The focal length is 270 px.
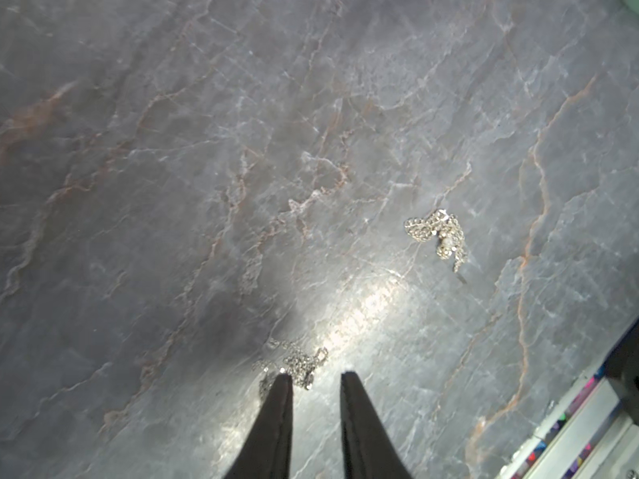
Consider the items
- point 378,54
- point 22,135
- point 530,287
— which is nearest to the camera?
point 22,135

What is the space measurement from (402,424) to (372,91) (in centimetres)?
17.8

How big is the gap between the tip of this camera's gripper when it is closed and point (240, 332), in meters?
0.055

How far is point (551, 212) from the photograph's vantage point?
7.14 inches

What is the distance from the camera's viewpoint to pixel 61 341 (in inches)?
4.63

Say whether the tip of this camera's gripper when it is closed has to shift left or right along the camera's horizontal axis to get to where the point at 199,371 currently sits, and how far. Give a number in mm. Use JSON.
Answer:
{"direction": "left", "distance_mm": 56}

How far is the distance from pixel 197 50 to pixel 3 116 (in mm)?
89

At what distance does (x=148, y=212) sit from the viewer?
12.6 cm

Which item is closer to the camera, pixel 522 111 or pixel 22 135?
pixel 22 135

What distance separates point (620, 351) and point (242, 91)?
0.290 meters

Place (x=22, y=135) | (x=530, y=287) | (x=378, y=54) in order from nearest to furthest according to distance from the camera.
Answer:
1. (x=22, y=135)
2. (x=378, y=54)
3. (x=530, y=287)

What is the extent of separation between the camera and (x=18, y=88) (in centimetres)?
11.4

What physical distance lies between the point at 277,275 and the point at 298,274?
0.011 m

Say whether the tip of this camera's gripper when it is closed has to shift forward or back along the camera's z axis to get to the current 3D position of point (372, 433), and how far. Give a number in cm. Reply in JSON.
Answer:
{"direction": "back", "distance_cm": 2.7}

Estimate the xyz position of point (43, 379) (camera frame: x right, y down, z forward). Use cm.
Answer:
(-12.2, 5.8, 11.6)

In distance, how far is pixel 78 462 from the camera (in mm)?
119

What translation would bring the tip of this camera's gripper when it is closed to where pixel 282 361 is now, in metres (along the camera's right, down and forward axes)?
(-0.016, 0.010, 0.044)

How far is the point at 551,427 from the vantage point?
181 millimetres

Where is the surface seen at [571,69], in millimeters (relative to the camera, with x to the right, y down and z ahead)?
(171, -109, 187)

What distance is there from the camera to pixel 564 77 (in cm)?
18.5

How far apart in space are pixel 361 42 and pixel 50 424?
0.234 m

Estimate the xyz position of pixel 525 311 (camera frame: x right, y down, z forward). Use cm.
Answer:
(13.0, 4.3, 17.6)

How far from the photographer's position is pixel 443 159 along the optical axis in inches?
6.43

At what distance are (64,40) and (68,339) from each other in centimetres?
12.7

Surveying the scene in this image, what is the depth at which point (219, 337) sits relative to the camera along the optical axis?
0.133 meters

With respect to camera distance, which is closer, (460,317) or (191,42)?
(191,42)

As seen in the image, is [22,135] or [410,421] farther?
[410,421]
